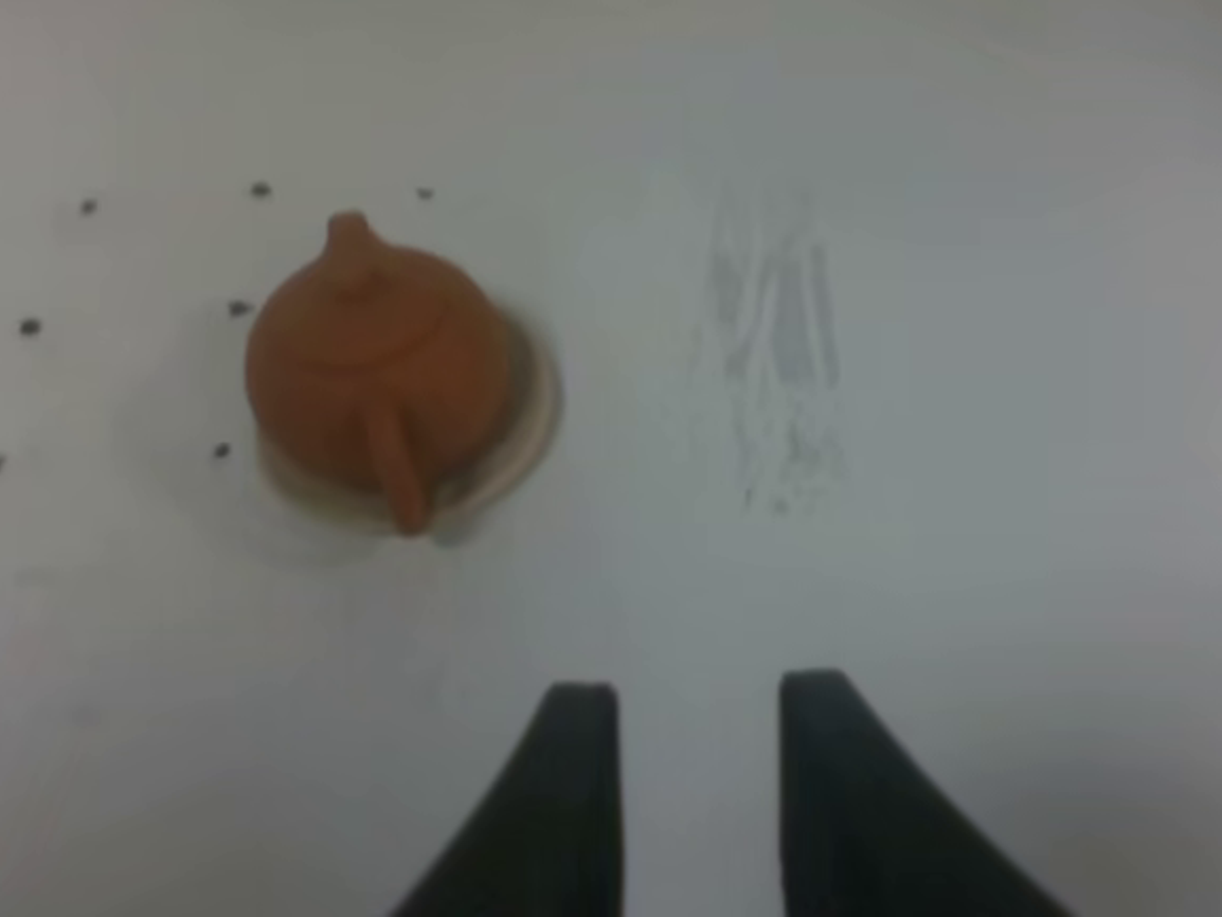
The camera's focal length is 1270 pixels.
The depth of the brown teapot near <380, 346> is 40.7 centimetres.
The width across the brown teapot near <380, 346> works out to 8.9 centimetres.
